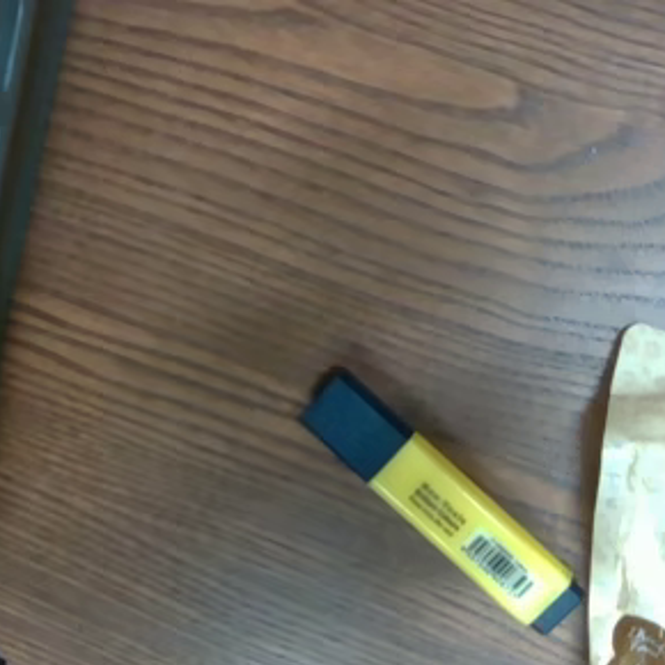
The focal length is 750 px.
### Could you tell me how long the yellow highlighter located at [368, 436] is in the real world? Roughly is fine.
About 0.11 m.

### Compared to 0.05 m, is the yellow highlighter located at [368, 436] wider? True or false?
False.

